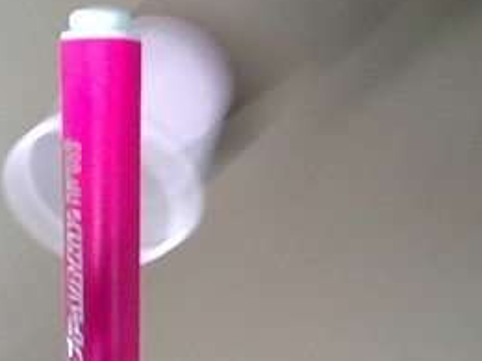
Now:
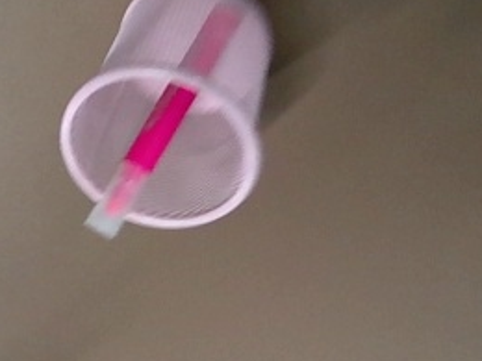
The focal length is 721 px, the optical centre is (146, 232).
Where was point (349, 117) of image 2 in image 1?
[307, 155]
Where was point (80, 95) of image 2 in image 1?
[27, 139]
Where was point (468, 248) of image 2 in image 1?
[429, 284]
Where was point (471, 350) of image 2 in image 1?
out of view
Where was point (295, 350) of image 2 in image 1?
out of view
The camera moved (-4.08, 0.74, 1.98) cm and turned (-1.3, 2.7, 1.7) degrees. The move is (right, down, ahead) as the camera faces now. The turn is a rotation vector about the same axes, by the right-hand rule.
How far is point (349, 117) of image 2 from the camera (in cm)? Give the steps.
Same point in image 1: (307, 155)
Lens distortion: small
With the camera's turn undone = (307, 155) rotated by (1.3, -2.7, -1.7) degrees = (269, 135)
Parallax in x = 269 - 349 = -80 px
Pixels from centre = 269 - 146 = 123 px
Depth = (focal length * move right - pixels from centre * move ahead) / parallax = (721 * (-4.08) - 123 * 1.98) / (-80) = (-2941.68 - 243.54) / (-80) = -3185.22 / (-80) = 39.8 cm
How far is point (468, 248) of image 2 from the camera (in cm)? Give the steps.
Same point in image 1: (429, 284)
Lens distortion: small
With the camera's turn undone = (429, 284) rotated by (1.3, -2.7, -1.7) degrees = (391, 259)
Parallax in x = 391 - 468 = -77 px
Pixels from centre = 391 - 146 = 245 px
Depth = (focal length * move right - pixels from centre * move ahead) / parallax = (721 * (-4.08) - 245 * 1.98) / (-77) = (-2941.68 - 485.1) / (-77) = -3426.78 / (-77) = 44.5 cm
